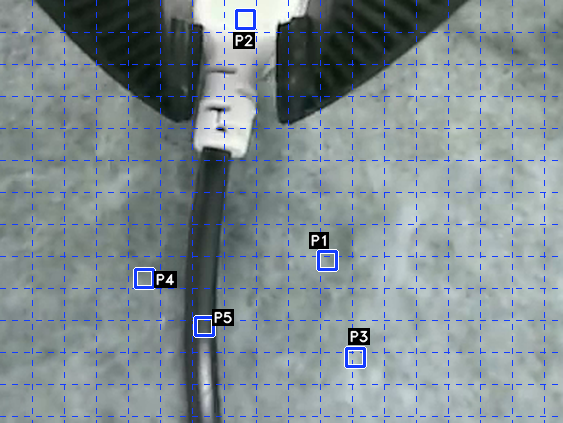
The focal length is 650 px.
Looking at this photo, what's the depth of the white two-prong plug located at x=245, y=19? About 0.121 m
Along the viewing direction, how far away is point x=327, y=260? About 0.117 m
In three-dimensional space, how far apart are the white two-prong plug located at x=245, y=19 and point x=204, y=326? About 0.057 m
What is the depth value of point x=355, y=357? About 0.111 m
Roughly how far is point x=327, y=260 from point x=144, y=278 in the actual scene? About 0.033 m
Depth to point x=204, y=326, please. About 0.105 m
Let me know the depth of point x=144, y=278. About 0.112 m
